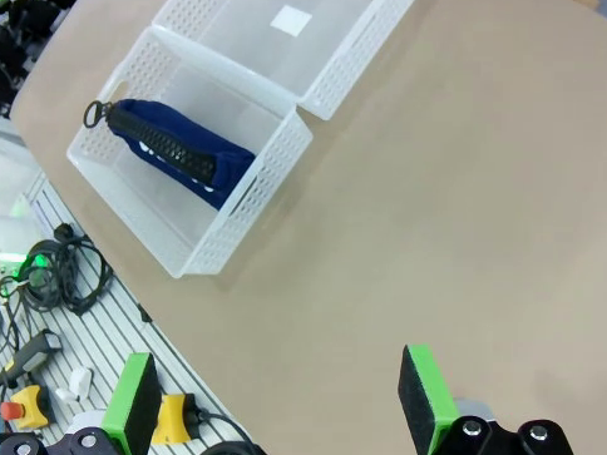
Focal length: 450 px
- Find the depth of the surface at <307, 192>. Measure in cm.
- 48.9 cm
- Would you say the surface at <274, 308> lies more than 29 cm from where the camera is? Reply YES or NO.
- YES
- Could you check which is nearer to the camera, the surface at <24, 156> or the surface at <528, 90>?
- the surface at <528, 90>
